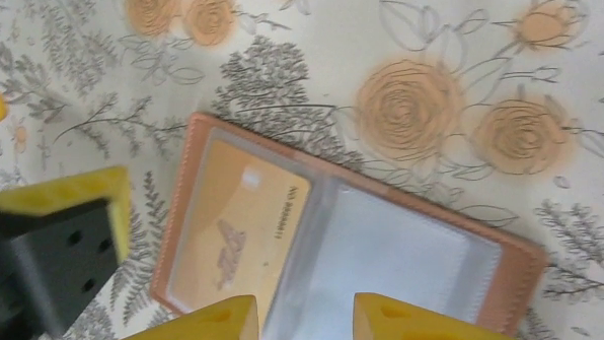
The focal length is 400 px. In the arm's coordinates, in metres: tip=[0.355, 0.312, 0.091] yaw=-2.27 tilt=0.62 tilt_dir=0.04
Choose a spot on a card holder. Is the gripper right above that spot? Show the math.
Card holder: at (272, 222)
Going straight down, the gripper lands at: (383, 250)
Offset right in the image ≈ -0.047 m
Offset up in the image ≈ 0.009 m
Image right, in the arm's axes = (cos(yaw), sin(yaw)) = (cos(-2.27), sin(-2.27)) = (-0.644, -0.765)
Image up, in the arm's axes = (-sin(yaw), cos(yaw)) = (0.765, -0.644)
Move = offset right × image right + offset up × image up = -0.047 × (-0.644, -0.765) + 0.009 × (0.765, -0.644) = (0.037, 0.030) m
Goal = tip + move = (0.355, 0.312) + (0.037, 0.030) = (0.392, 0.342) m
Distance to move = √(0.037² + 0.030²) = 0.048 m
Lined up (within 0.02 m)? 0.048 ≥ 0.02, so no
